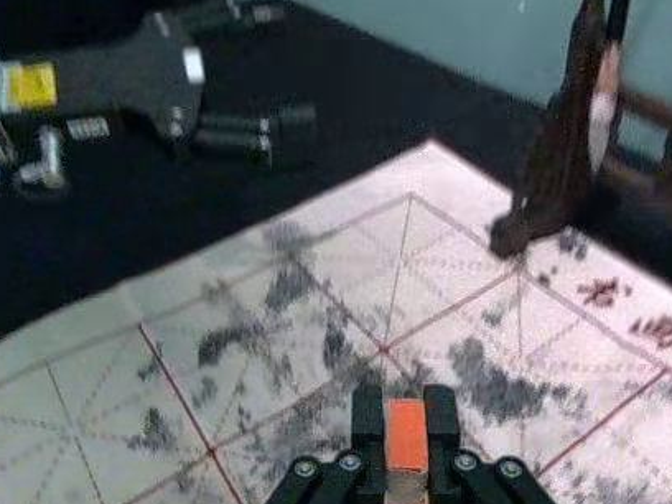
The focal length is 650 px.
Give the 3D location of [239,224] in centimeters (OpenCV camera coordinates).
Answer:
(-6.3, -1.9, 43.5)

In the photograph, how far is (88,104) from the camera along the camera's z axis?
0.308 m

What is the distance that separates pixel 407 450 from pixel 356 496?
0.017 meters

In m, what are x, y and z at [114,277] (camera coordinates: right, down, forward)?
(-0.135, 0.015, 0.407)

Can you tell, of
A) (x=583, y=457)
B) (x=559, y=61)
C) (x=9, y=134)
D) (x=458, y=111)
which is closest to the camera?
(x=583, y=457)

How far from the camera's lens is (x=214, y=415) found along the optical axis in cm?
32.3

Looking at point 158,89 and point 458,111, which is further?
point 458,111

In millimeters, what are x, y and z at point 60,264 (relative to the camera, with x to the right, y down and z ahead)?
(-174, 7, 421)

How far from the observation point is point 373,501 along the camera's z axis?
0.454ft

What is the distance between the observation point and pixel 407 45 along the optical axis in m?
0.625

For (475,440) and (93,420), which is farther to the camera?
(93,420)

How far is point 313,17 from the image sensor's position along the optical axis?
711 millimetres

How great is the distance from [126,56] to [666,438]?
311 mm

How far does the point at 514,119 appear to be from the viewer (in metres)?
0.502

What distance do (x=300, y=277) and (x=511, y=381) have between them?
13.8 centimetres

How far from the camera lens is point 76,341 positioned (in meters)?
0.369

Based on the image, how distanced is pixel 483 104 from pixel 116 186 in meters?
0.295

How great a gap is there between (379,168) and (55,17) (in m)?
0.593

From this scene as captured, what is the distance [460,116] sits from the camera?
0.514 meters

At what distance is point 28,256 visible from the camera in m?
0.430

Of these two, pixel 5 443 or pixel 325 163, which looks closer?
pixel 5 443

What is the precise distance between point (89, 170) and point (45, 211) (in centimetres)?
5.3

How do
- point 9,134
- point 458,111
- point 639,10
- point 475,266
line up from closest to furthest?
point 9,134 < point 475,266 < point 639,10 < point 458,111
